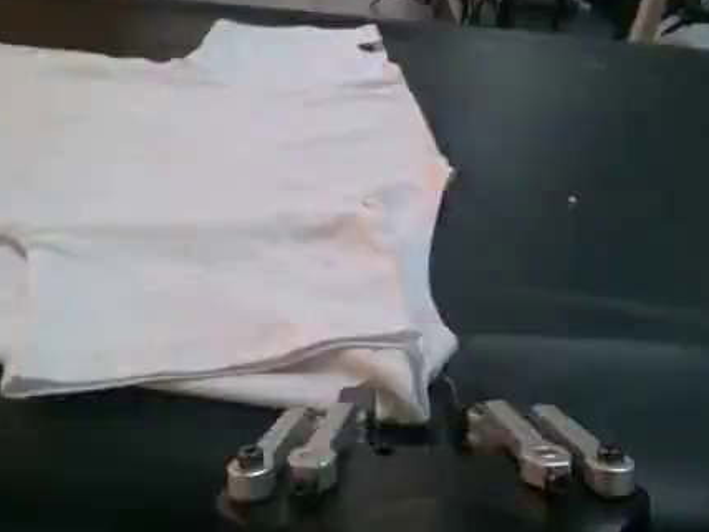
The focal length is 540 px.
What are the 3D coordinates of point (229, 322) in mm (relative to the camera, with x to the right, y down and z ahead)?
(-61, 28, 272)

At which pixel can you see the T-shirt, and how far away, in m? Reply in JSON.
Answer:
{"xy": [186, 168], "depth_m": 0.384}

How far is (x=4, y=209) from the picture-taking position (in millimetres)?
341

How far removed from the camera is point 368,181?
37.7 centimetres

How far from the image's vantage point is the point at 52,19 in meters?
0.620

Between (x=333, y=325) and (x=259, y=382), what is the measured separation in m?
0.046

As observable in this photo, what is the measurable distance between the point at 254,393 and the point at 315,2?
370.0cm

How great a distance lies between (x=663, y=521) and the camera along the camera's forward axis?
0.202 metres

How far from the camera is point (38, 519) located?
0.677ft

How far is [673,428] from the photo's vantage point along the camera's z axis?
0.765ft

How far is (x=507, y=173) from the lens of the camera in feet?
1.292

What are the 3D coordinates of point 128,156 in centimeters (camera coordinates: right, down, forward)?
(-16.2, -7.9, 39.7)

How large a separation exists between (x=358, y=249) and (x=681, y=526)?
0.204m

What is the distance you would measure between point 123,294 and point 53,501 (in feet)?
0.354

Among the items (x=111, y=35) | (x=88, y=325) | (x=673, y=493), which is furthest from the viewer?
(x=111, y=35)

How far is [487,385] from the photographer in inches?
9.87

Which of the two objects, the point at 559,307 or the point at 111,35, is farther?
the point at 111,35

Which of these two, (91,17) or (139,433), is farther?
(91,17)
